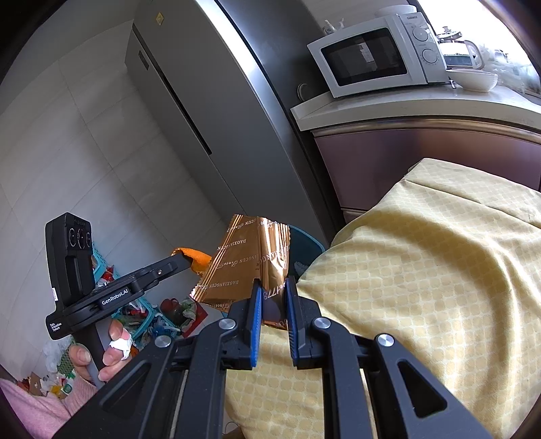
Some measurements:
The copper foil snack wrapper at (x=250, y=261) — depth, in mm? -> 131 mm from the camera.
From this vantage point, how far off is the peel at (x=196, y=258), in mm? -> 213 mm.
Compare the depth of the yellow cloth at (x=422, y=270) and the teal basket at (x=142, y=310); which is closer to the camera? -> The yellow cloth is the nearer one.
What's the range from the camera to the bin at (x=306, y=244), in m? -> 0.382 m, roughly.
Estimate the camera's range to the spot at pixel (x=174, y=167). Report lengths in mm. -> About 1291 mm from the camera.
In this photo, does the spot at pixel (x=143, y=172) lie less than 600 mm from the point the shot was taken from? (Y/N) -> N
